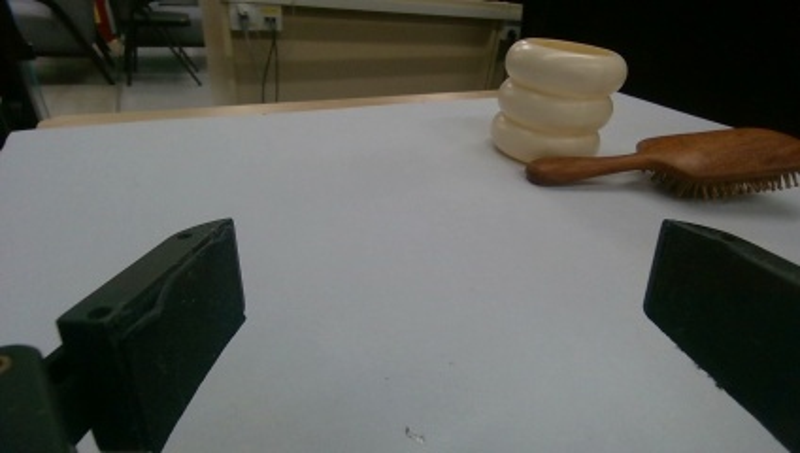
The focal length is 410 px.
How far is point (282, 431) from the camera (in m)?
0.15
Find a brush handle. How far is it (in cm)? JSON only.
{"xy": [551, 170], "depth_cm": 34.0}
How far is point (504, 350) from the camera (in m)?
0.19
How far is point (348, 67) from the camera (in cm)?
162.9
